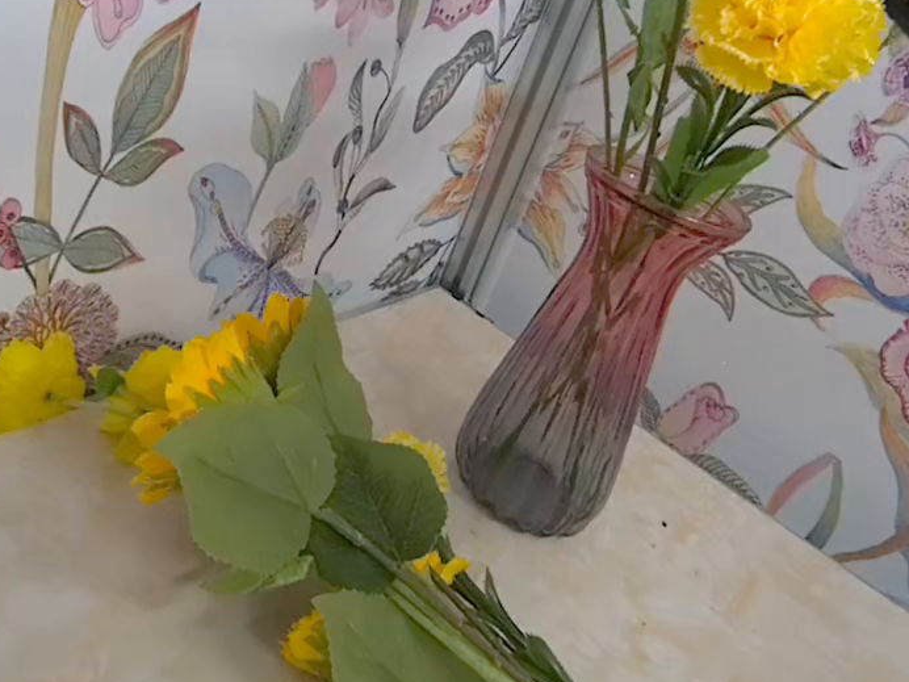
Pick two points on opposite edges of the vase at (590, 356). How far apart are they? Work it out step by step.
Actual span ≈ 20.9 cm
Edge pixels: (509, 525), (664, 206)
Span in pixels = √((664 - 509)² + (525 - 206)²) = 355 px
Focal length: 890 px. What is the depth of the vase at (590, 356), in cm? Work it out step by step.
Depth = focal length × actual span / span in pixels = 890 × 20.9 / 355 = 52.4 cm
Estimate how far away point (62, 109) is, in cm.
43.9
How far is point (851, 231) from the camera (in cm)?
69.4
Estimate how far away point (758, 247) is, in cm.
73.7
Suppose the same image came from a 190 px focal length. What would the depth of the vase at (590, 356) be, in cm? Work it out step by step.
Depth = focal length × actual span / span in pixels = 190 × 20.9 / 355 = 11.2 cm
